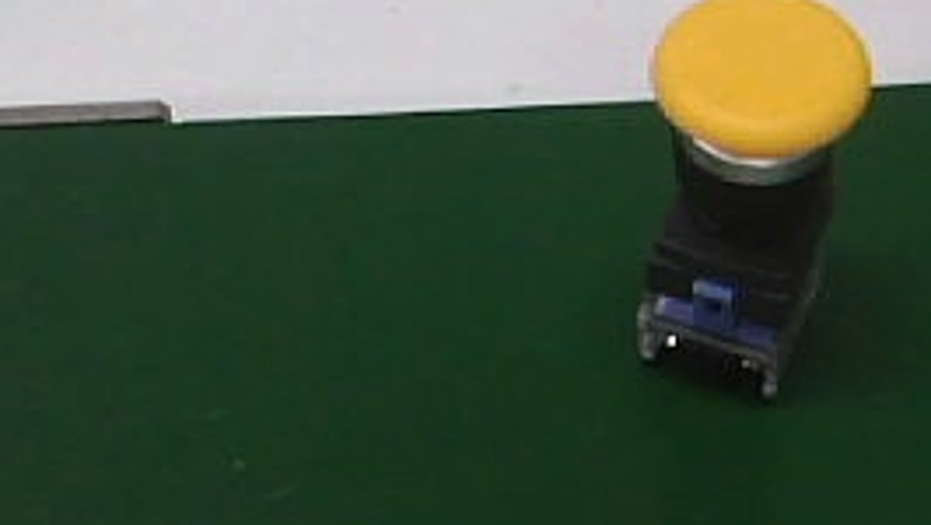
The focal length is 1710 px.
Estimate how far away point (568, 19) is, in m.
0.503
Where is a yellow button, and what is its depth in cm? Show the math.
Pixel: (761, 68)
Edge pixels: (652, 75), (869, 75)
Span in the image = 869 - 652 = 217 px
Actual span ~ 3.6 cm
Depth = focal length * actual span / span in the image = 1710 * 3.6 / 217 = 28.4 cm
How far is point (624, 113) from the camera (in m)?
0.391
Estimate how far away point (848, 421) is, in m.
0.345
